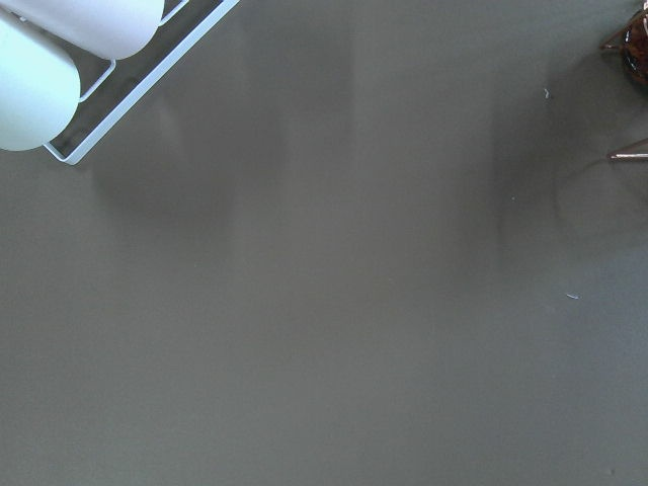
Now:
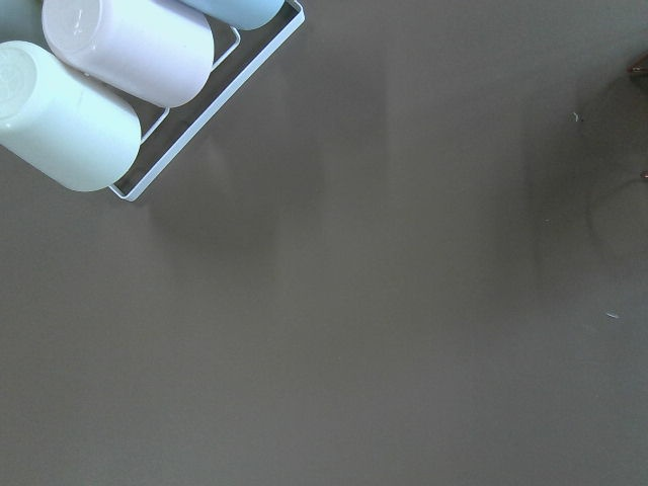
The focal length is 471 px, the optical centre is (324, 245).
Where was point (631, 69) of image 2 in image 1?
[603, 46]
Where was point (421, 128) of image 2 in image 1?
[389, 97]
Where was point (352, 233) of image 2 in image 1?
[314, 206]
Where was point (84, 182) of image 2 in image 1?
[15, 140]
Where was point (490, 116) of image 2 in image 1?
[460, 88]
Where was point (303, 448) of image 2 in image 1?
[258, 429]
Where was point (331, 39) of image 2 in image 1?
out of view
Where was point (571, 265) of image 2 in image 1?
[535, 245]
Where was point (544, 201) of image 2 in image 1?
[511, 179]
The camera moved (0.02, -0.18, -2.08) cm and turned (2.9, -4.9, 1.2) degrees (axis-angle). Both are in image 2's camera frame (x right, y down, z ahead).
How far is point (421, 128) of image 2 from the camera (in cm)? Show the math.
Match in image 1: (389, 97)
Lens distortion: small
Corrected for the turn = (389, 97) rotated by (-2.9, 4.9, -1.2) degrees = (426, 119)
Parallax in y = 119 - 128 = -9 px, too small to triangulate
Estimated depth ≈ 40.4 cm
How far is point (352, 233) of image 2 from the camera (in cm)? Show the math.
Match in image 1: (314, 206)
Lens distortion: small
Corrected for the turn = (314, 206) rotated by (-2.9, 4.9, -1.2) degrees = (354, 230)
Parallax in y = 230 - 233 = -3 px, too small to triangulate
Estimated depth ≈ 40.2 cm
